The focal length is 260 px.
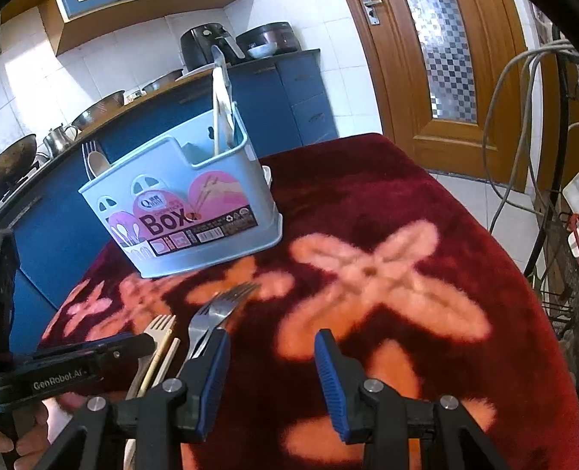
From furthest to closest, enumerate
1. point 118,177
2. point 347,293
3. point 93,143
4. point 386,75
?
1. point 386,75
2. point 93,143
3. point 118,177
4. point 347,293

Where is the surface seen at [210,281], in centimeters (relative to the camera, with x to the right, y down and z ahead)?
(-7.6, 4.4, 24.3)

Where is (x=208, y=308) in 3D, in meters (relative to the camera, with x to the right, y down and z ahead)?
(-0.068, 0.061, 0.206)

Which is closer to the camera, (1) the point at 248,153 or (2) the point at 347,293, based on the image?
(2) the point at 347,293

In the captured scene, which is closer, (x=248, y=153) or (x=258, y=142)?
(x=248, y=153)

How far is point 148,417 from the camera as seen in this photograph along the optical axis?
52 mm

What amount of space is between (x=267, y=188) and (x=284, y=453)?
0.774ft

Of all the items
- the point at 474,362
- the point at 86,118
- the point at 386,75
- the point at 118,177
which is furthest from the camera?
the point at 386,75

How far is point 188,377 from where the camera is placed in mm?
76

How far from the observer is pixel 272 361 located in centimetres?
15.3

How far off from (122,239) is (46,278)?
51.2 cm

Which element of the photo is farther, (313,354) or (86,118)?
(86,118)

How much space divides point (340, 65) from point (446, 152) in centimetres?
75.3

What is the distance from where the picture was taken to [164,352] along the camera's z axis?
180 mm

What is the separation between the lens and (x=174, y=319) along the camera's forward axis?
21.3cm

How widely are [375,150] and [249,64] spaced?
0.83m

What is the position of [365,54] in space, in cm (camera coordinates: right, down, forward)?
(41.8, -98.6, 113.8)

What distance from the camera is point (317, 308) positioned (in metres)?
0.18

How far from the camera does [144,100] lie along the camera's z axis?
623 mm

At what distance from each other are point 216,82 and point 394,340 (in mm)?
266

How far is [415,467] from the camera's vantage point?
7.8 centimetres

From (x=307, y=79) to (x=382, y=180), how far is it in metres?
1.22

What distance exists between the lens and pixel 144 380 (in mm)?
156
